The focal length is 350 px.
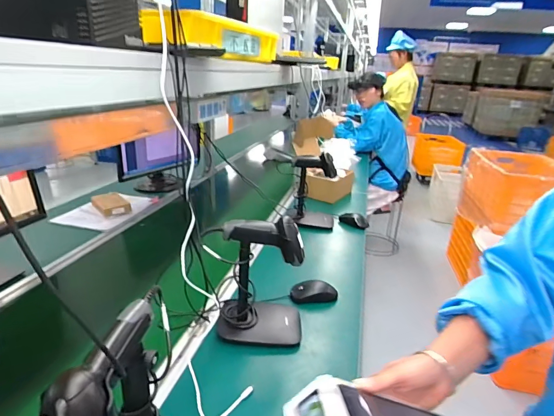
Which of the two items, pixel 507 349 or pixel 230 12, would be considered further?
pixel 230 12

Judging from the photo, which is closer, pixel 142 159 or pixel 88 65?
pixel 88 65

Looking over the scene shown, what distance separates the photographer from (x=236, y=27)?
2.651ft

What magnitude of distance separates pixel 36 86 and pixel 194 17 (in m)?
0.324

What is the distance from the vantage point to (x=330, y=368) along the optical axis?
2.152ft

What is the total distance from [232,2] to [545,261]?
135.8 cm

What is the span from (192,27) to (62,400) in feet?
2.042

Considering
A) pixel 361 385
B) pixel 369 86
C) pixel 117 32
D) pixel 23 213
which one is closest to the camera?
pixel 361 385

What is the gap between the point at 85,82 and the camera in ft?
1.559

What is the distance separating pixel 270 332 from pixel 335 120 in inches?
87.67

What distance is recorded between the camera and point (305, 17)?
5.038ft

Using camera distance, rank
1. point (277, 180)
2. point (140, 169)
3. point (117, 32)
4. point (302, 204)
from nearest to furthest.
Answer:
point (117, 32)
point (302, 204)
point (140, 169)
point (277, 180)

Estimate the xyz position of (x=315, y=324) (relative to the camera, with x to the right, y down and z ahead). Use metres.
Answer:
(0.082, 0.250, 0.760)

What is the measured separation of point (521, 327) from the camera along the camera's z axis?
0.485 meters

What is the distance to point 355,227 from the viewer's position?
1301 millimetres

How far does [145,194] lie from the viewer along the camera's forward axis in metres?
1.561

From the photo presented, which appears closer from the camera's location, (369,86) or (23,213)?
(23,213)

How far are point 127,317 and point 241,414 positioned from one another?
0.943 ft

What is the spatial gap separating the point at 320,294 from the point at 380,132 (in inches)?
78.49

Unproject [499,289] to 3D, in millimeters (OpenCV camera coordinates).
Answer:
(317, 116, 505)

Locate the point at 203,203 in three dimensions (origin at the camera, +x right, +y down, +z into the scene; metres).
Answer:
(-0.388, -0.024, 1.857)

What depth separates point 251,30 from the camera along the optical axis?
87.4 centimetres

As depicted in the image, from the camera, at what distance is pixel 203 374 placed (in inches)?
23.36
